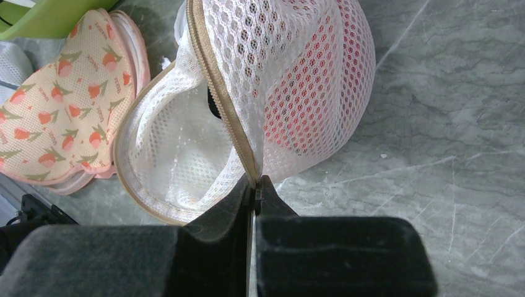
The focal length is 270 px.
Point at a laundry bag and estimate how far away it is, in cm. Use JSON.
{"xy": [278, 54], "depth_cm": 11.1}
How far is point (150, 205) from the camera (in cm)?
20.2
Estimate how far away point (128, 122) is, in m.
0.203
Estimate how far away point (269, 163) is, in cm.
16.7
